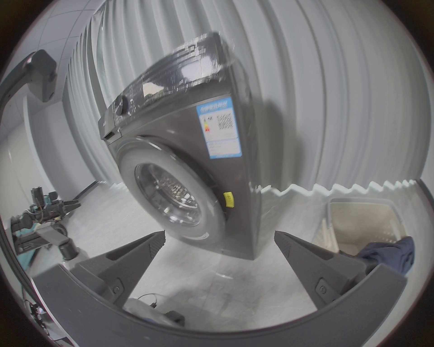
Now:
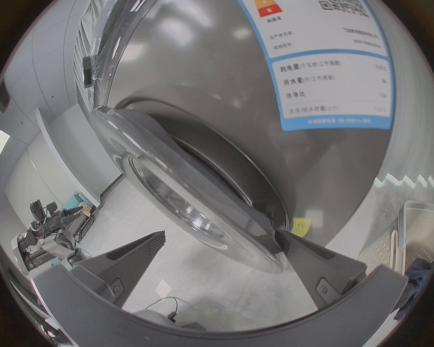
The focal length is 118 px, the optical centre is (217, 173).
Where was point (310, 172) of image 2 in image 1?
[222, 171]
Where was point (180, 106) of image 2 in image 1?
[181, 147]
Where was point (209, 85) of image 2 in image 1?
[192, 144]
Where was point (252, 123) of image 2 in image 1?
[204, 156]
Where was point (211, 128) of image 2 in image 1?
[191, 156]
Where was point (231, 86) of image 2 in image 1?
[198, 146]
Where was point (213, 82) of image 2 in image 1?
[193, 144]
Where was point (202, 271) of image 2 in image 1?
[177, 267]
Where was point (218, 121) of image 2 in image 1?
[194, 154]
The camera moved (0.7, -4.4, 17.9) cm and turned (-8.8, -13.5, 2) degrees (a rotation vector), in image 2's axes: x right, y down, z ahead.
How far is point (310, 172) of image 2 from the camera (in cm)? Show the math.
In image 1: (222, 171)
Lens distortion: too large to triangulate
Depth by eye ≈ 6.8 cm
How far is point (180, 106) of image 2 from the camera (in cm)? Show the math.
In image 1: (181, 147)
Lens distortion: too large to triangulate
Depth by eye ≈ 8.6 cm
